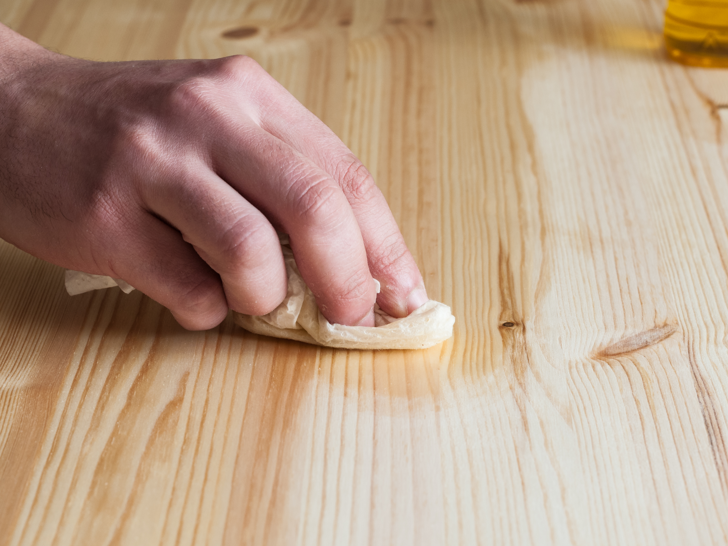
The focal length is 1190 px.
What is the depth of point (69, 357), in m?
0.385
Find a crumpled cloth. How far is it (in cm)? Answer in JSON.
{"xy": [311, 318], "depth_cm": 38.2}
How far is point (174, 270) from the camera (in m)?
0.371
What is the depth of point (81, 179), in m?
0.369
